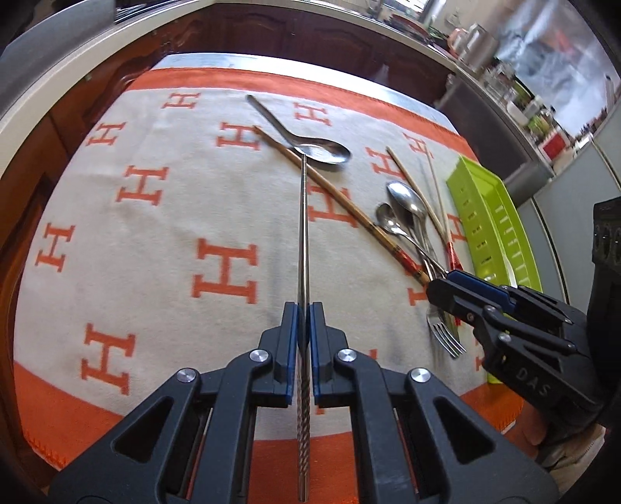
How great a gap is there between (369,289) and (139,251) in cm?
18.4

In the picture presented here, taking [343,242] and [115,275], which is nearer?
[115,275]

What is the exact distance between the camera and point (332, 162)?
9.28 inches

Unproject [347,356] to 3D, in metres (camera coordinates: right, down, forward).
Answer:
(0.016, 0.041, 0.079)

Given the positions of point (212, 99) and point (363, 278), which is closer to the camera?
point (363, 278)

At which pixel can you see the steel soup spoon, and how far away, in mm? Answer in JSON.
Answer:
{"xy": [324, 151], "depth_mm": 245}

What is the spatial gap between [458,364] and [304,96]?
15.02 inches

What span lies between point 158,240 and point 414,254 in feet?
0.74

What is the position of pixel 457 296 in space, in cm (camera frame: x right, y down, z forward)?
(9.7, 3.3, 12.6)

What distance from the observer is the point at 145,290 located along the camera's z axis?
0.455 ft

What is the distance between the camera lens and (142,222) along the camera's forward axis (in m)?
0.16

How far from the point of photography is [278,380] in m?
0.07

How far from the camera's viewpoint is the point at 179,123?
0.714 feet

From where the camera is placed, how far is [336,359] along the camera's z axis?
0.256ft

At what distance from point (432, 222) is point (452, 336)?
0.13m

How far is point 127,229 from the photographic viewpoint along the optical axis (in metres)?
0.15

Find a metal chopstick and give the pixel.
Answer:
(303,233)

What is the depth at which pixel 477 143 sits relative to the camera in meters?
0.70

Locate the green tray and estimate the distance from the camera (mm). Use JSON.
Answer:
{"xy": [489, 217], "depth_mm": 212}

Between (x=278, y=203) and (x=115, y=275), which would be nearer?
(x=115, y=275)
